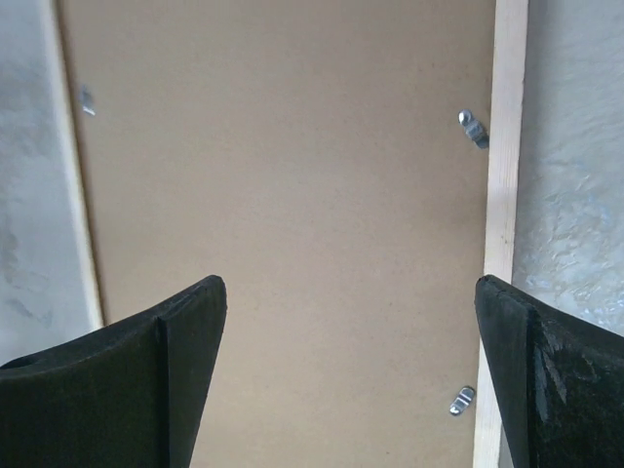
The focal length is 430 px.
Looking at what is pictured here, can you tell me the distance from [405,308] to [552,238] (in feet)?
0.313

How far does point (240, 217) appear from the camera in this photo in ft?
1.006

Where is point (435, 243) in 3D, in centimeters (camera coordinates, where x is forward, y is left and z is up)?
(24.5, -7.3, -0.5)

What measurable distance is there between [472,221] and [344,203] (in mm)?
79

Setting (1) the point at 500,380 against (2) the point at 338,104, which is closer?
(1) the point at 500,380

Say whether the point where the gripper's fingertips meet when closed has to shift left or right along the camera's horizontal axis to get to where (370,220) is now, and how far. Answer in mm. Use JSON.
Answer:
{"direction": "right", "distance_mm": 23}

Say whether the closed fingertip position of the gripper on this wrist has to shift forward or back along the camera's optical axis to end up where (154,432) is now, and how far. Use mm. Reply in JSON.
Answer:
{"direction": "back", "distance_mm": 50}

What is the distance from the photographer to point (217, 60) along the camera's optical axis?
0.953 feet

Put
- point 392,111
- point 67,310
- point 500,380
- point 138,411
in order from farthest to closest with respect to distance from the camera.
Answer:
point 67,310
point 392,111
point 500,380
point 138,411

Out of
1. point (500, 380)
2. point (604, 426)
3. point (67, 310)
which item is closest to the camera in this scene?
point (604, 426)

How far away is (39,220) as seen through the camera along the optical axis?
1.359ft

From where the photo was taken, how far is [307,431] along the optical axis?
314 mm

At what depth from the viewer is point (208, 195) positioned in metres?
0.316

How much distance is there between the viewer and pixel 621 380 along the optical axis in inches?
2.49

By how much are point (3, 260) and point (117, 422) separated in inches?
17.97

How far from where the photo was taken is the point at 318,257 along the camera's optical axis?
0.284 metres

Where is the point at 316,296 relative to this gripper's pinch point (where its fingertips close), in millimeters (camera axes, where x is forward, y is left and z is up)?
(141, 10, -25)

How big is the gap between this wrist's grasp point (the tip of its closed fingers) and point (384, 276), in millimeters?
120

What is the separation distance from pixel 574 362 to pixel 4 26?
47.6 centimetres

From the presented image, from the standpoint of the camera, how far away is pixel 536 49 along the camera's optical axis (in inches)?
7.96

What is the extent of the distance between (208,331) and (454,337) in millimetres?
169

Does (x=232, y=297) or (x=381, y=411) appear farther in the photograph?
(x=232, y=297)

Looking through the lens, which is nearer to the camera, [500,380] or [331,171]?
[500,380]

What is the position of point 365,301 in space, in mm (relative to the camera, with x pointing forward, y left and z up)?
(274, -35, -44)

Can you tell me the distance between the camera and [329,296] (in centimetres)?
28.6

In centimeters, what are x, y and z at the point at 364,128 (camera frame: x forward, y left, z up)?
(25.2, -3.2, 6.3)

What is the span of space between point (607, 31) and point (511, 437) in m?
0.190
